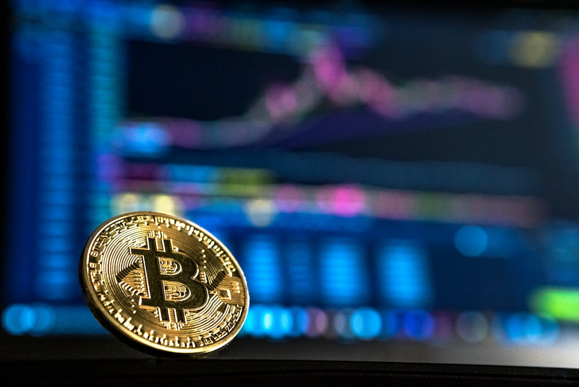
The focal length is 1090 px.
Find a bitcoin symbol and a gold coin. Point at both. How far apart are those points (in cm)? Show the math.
Bitcoin symbol: at (170, 281), depth ≈ 23.8 cm
Gold coin: at (164, 284), depth ≈ 23.7 cm
Gap across the image ≈ 0.1 cm
Depth gap = 23.8 - 23.7 = 0.1 cm
Distance = sqrt(gap across the image^2 + depth gap^2) = sqrt(0.1^2 + 0.1^2) = 0.1 cm
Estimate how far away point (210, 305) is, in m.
0.239
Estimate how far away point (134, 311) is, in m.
0.229
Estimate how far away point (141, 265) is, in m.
0.237
